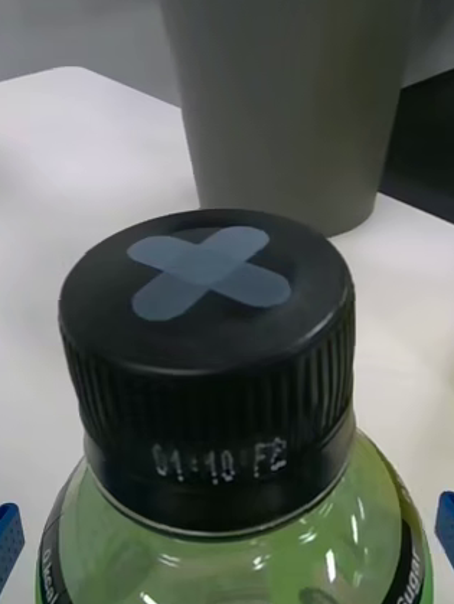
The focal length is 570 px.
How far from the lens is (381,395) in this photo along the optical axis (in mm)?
320

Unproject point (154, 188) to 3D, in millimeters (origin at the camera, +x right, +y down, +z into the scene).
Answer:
(-68, -107, 551)

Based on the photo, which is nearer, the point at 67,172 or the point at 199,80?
the point at 199,80

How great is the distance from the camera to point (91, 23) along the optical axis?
1777 millimetres

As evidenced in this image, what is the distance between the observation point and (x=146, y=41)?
1.92 metres

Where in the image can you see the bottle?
(229, 577)

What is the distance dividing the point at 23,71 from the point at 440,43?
2.21 m

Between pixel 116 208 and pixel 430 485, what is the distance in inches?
14.42

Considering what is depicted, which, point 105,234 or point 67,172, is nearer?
point 105,234

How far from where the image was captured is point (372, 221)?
48.0cm

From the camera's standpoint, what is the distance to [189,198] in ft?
1.74

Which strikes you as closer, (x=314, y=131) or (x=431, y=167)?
(x=314, y=131)

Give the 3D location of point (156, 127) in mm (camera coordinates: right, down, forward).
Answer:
(-82, -203, 682)

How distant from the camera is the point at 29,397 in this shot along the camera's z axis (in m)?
0.34

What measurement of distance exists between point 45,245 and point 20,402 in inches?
7.17

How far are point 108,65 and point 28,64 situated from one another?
26.7 cm

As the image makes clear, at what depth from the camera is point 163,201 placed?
1.740ft

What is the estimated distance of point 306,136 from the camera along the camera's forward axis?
1.313 ft
